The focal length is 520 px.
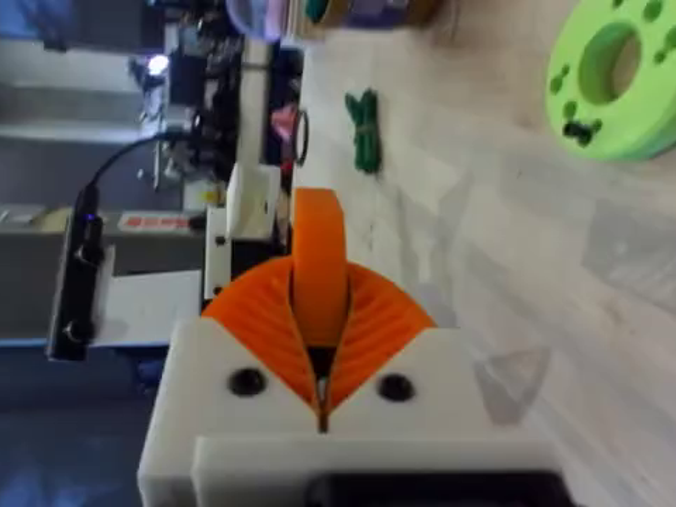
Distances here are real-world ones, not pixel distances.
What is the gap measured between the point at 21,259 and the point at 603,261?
3.93 meters

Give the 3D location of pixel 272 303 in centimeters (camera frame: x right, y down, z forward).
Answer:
(-2.2, 1.7, 17.1)

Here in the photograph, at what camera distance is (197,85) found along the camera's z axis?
14.087 ft

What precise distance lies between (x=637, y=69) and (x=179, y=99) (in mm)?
4459

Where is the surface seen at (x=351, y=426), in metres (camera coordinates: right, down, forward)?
(0.003, 0.040, 0.121)

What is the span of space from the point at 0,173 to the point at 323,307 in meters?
4.79

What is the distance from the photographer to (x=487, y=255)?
37.5 cm

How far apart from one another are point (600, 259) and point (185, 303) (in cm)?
27.7

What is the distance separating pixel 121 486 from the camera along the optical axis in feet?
9.17

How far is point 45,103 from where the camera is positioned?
460.8 centimetres

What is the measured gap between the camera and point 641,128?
229 mm

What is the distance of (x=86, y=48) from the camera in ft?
14.89

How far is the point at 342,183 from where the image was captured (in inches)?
28.14

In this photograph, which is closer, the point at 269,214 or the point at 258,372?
the point at 258,372

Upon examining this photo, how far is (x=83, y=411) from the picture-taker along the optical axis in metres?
3.13

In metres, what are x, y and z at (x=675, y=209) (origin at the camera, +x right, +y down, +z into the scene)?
(0.149, -0.020, 0.236)

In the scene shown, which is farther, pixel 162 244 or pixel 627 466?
pixel 162 244

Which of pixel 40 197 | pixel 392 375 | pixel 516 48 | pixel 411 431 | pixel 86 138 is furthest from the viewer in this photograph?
pixel 86 138

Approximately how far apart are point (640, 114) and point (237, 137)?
2.67 metres

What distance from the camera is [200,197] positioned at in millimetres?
4823

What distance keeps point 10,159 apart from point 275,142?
336.5 cm

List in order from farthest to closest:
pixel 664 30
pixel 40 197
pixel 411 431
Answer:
pixel 40 197 > pixel 664 30 > pixel 411 431

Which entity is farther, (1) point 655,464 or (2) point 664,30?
(1) point 655,464
